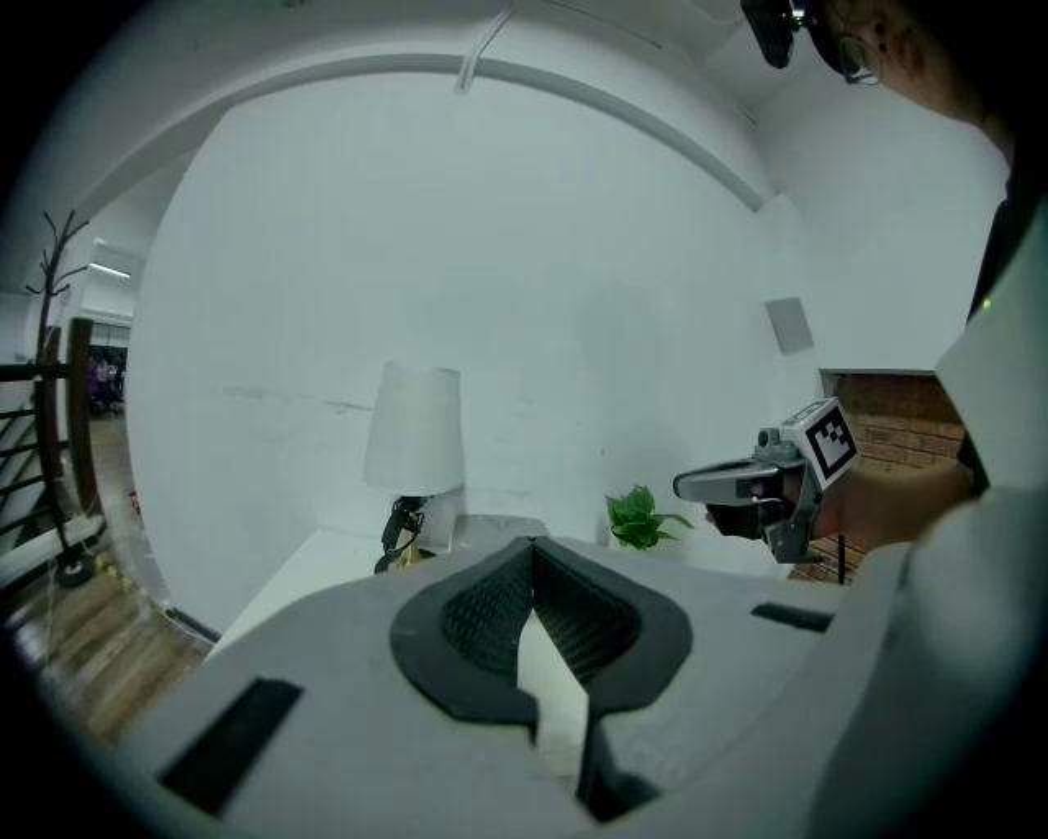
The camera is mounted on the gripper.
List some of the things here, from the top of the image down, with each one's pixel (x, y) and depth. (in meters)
1. white table lamp: [415, 443], 0.309 m
2. green potted plant: [634, 521], 0.474 m

